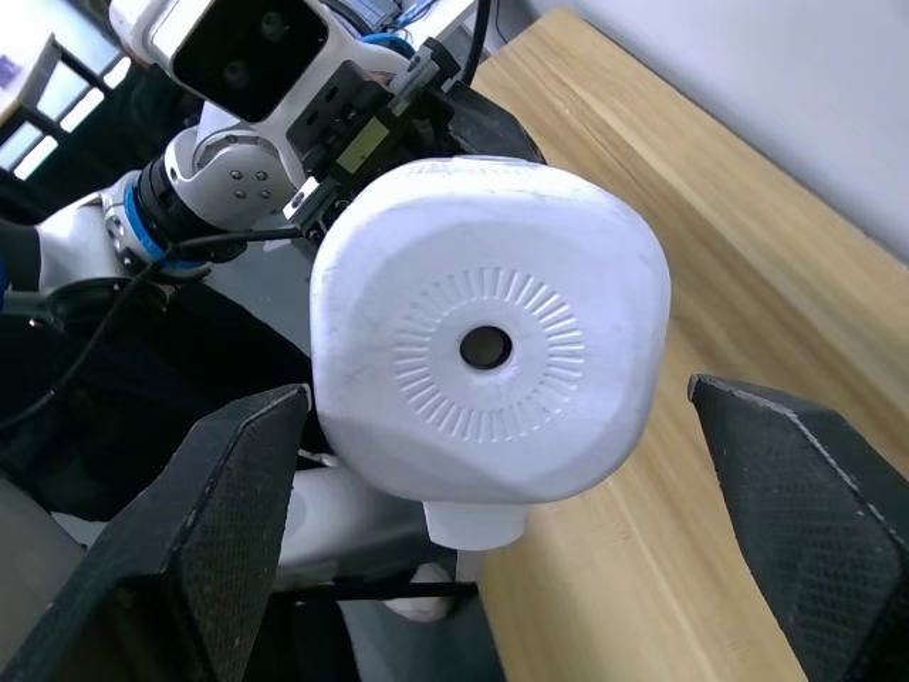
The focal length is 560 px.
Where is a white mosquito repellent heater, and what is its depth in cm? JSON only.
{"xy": [490, 291], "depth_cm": 8.8}
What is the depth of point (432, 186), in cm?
8.9
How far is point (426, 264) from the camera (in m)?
0.091
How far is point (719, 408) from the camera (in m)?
0.089
